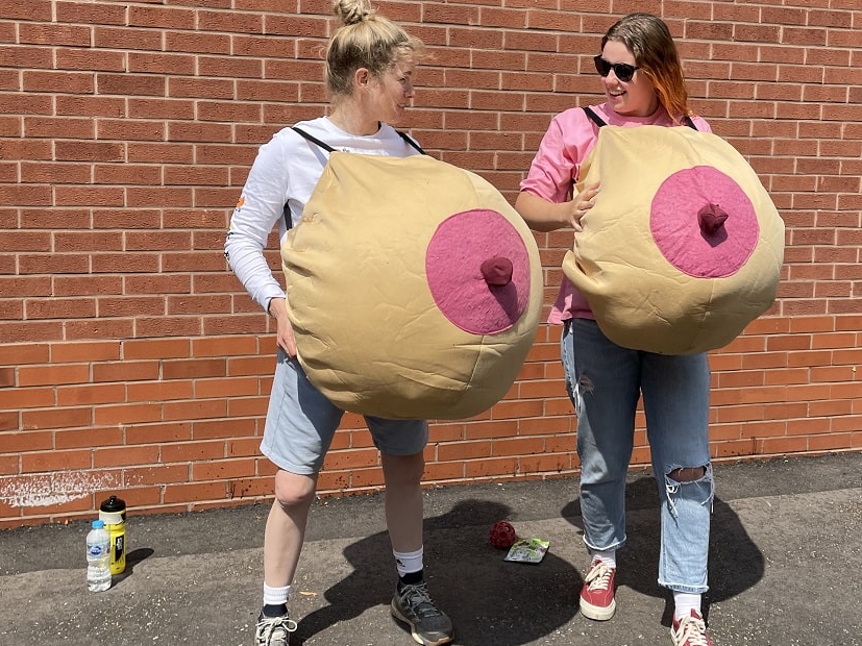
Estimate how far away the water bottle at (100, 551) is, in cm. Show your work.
Endpoints: (97, 520), (99, 592)
Actual span ≈ 26.2 cm
Span in pixels = sqrt((99 - 97)^2 + (592 - 520)^2) = 72 px
Focal length ≈ 910 px
Depth = focal length * actual span / span in pixels = 910 * 26.2 / 72 = 331.1 cm
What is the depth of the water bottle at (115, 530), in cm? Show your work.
Endpoints: (114, 495), (113, 577)
Actual span ≈ 30.6 cm
Span in pixels = sqrt((114 - 113)^2 + (577 - 495)^2) = 82 px
Depth = focal length * actual span / span in pixels = 910 * 30.6 / 82 = 339.6 cm
